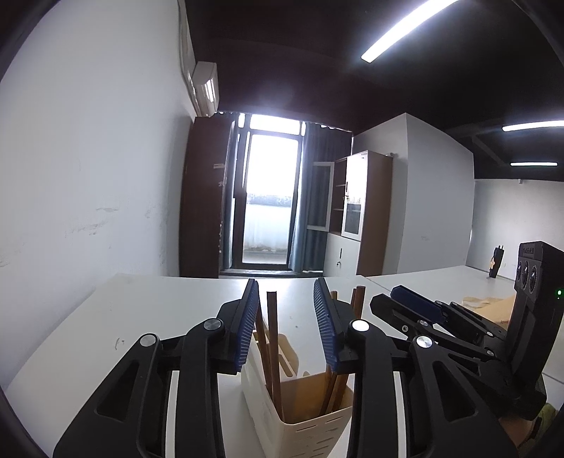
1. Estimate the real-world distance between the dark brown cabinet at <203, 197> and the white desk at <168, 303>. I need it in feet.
5.1
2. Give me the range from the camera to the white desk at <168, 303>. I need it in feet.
1.9
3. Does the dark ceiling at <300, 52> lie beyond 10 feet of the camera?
no
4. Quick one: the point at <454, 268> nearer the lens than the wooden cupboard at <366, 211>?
yes
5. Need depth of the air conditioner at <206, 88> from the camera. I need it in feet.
5.3
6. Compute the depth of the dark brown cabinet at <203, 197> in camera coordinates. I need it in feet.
6.4
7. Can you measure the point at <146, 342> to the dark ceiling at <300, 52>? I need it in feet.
8.0
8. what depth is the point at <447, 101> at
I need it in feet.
5.7
